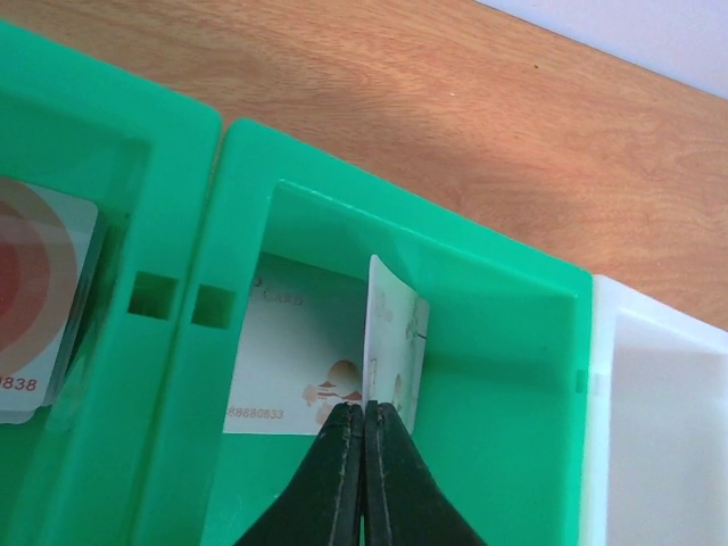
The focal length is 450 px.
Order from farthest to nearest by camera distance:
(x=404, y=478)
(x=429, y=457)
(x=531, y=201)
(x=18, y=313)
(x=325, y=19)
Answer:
(x=531, y=201) → (x=325, y=19) → (x=429, y=457) → (x=18, y=313) → (x=404, y=478)

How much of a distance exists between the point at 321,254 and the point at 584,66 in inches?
10.35

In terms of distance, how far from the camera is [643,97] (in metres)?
0.341

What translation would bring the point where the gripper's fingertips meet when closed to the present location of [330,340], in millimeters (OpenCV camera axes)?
(-11, -9, 63)

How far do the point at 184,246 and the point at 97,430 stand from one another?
3.1 cm

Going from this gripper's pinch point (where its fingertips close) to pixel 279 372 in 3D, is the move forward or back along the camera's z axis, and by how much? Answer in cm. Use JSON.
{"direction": "forward", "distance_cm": 5.3}

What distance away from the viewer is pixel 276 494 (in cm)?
15.5

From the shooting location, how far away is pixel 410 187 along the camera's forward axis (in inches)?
8.06

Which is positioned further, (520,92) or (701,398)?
(520,92)

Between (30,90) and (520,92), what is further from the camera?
(520,92)

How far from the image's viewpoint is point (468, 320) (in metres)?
0.162

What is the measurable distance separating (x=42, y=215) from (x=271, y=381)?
0.080 metres

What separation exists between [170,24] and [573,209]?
240 mm

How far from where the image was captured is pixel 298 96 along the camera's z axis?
17.7 cm

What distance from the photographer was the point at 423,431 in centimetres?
17.1

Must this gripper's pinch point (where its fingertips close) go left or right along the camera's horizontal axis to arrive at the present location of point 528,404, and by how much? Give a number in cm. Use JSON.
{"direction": "right", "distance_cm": 5.2}

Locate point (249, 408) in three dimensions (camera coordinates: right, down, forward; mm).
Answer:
(-36, 45, 144)

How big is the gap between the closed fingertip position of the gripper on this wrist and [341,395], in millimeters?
63

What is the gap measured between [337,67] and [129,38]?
0.262 feet

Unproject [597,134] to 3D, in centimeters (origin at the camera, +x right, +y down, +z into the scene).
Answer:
(16.1, -9.1, 30.0)

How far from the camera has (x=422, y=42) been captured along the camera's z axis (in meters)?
0.217

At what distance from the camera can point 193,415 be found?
72mm

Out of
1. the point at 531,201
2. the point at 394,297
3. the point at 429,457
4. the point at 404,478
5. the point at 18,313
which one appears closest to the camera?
the point at 404,478

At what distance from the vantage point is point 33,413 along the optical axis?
0.361 ft

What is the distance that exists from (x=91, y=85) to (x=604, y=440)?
0.158 m

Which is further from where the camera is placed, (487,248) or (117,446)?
(487,248)

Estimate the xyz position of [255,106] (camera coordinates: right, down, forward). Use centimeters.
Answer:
(-3.9, -6.1, 16.6)
